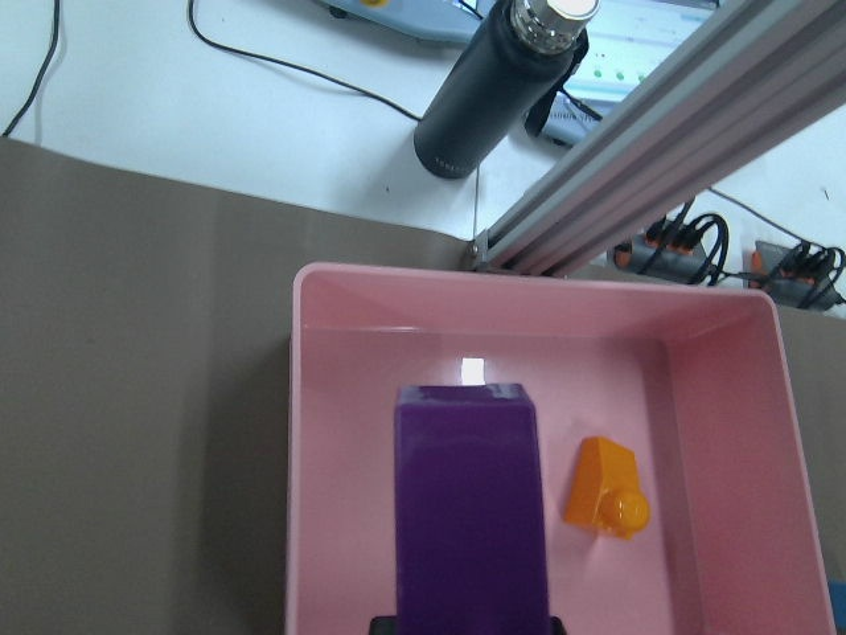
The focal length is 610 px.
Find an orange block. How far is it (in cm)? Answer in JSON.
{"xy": [606, 487], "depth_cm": 41.5}
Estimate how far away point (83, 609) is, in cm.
33.9
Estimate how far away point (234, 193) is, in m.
0.425
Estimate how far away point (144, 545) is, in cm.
35.5
